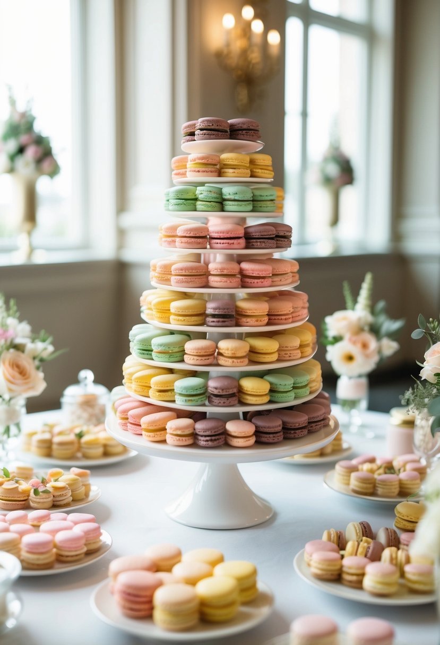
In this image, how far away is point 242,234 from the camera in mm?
1358

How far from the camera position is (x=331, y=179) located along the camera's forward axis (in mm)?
4945

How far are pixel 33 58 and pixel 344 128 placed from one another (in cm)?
249

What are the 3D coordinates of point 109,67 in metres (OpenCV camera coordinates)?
(-0.56, -1.29, 3.75)

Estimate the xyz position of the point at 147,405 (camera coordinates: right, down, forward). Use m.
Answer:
(-0.13, 0.15, 1.37)

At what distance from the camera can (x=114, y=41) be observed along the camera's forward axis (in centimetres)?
373

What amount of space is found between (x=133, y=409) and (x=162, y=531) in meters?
0.22

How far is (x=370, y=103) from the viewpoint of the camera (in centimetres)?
540

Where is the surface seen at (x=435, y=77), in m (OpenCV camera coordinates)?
(1.53, -1.74, 5.27)

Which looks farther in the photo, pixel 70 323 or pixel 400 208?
pixel 400 208

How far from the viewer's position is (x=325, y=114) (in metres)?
5.12

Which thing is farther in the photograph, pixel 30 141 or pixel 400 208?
pixel 400 208

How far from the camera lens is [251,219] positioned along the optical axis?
3639 mm

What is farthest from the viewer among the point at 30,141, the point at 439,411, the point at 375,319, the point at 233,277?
the point at 30,141

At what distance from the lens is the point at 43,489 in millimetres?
1360

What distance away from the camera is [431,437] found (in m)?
1.55

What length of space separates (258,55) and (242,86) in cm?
22

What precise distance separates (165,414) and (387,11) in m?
4.78

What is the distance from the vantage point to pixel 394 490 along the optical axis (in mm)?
1438

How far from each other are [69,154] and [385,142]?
2491mm

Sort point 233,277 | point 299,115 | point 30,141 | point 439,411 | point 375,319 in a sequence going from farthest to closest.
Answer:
point 299,115
point 30,141
point 375,319
point 233,277
point 439,411

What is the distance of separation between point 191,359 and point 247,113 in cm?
287
